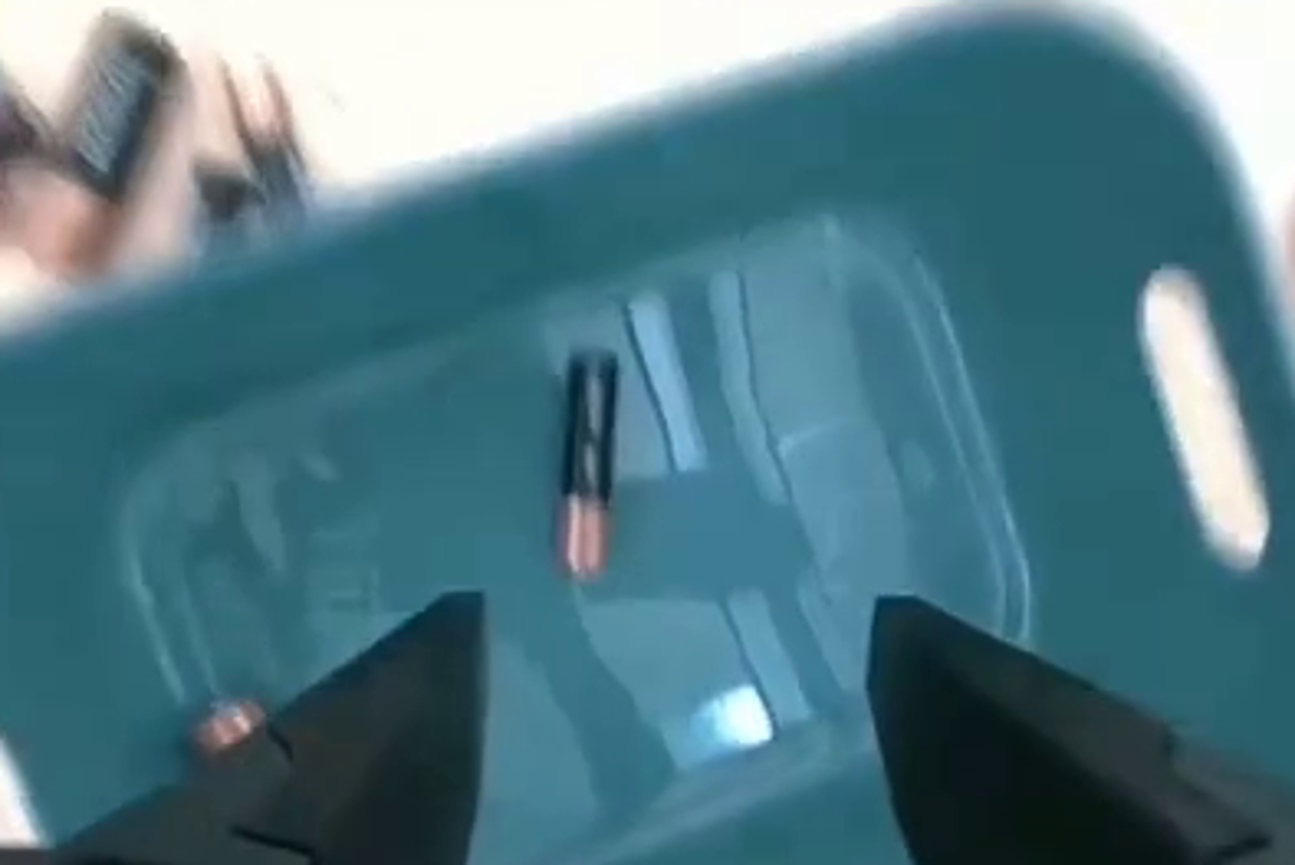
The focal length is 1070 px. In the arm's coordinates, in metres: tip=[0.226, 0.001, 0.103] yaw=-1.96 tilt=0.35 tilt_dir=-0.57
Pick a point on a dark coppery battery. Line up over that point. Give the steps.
Dark coppery battery: pixel (583, 458)
Where the gripper would land: (605, 529)
Gap right in the image ≈ -0.005 m
Gap up in the image ≈ 0.014 m
Image right, in the arm's axes = (cos(yaw), sin(yaw)) = (cos(-1.96), sin(-1.96)) = (-0.379, -0.925)
Image up, in the arm's axes = (-sin(yaw), cos(yaw)) = (0.925, -0.379)
Move = gap right × image right + gap up × image up = -0.005 × (-0.379, -0.925) + 0.014 × (0.925, -0.379) = (0.015, -0.001) m
New position = tip + move = (0.226, 0.001) + (0.015, -0.001) = (0.241, 0.000) m
Distance to move = √(0.015² + (-0.001)²) = 0.015 m
Lined up already (within 0.02 m)? 0.015 < 0.02, so yes
